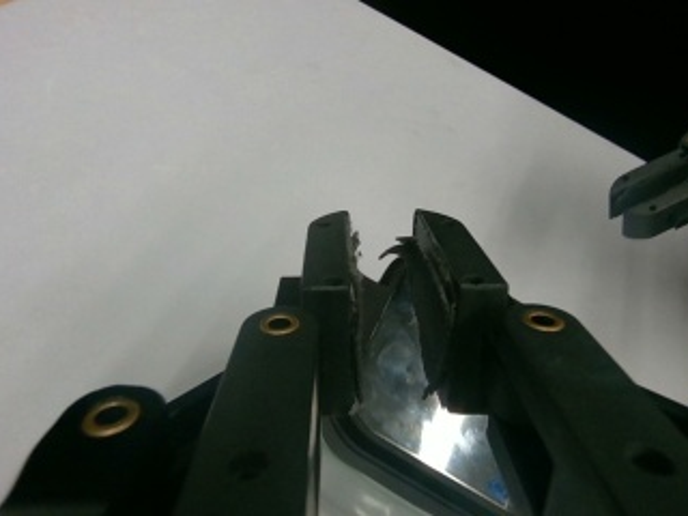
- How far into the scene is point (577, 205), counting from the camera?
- 35.1 centimetres.
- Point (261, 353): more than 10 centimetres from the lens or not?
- No.
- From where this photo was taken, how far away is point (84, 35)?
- 30.4 centimetres.
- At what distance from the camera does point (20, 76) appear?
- 27.0 centimetres.
